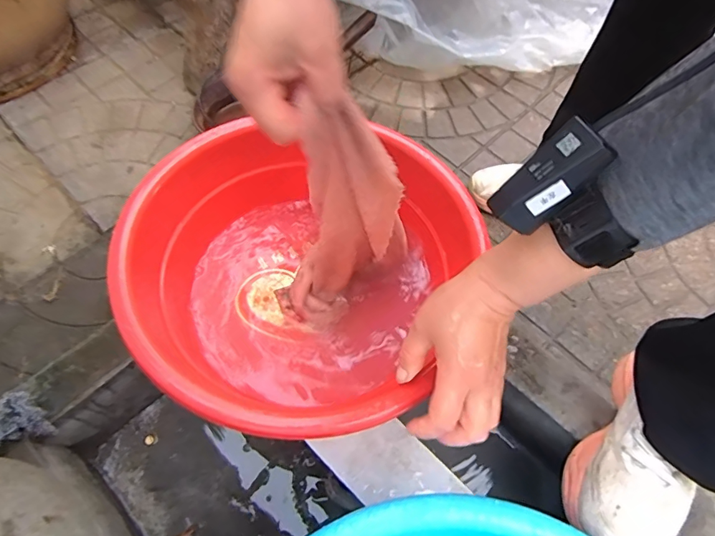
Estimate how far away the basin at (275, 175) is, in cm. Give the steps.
Endpoints: (108, 246), (490, 243)
Real size: about 39.1 cm
Apparent size = sqrt((490 - 108)^2 + (246 - 243)^2) = 382 px
Focal length: about 450 px
Distance from the camera = focal length * real size / apparent size = 450 * 39.1 / 382 = 46.1 cm
